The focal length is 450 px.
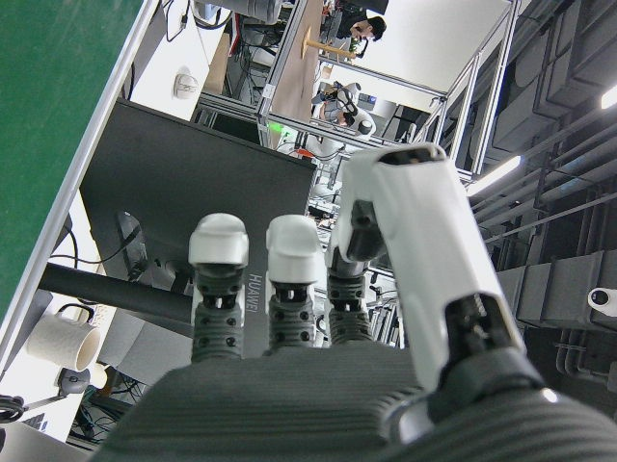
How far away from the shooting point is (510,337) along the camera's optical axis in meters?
0.086

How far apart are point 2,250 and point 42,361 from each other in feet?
2.532

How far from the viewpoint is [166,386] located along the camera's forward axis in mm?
104

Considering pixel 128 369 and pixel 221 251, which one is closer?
pixel 221 251

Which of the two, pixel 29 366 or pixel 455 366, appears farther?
pixel 29 366

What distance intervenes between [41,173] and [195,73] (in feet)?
3.376

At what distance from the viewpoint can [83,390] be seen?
39.81 inches

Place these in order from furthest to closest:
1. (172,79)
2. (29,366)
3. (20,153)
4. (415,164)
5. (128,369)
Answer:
(128,369), (172,79), (29,366), (20,153), (415,164)

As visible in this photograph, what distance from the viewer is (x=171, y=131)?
0.506 m

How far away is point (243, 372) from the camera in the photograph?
0.106 meters

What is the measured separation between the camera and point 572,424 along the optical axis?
0.227 ft

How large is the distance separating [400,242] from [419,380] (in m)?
0.030

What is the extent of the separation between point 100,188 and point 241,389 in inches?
22.70

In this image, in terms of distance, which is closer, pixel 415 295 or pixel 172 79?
pixel 415 295

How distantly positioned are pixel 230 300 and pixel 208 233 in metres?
0.032

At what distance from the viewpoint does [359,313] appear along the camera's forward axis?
0.631 feet

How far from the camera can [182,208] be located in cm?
58.3

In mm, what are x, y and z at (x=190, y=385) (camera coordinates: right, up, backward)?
(-27, -35, -103)

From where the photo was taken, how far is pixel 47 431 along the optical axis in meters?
0.963

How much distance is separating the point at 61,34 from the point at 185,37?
0.925m

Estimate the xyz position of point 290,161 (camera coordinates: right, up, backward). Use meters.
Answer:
(-0.021, 0.080, -0.491)

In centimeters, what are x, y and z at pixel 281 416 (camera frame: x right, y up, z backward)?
(-0.6, -3.7, -9.0)

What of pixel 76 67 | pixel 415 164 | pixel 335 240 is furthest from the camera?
pixel 76 67
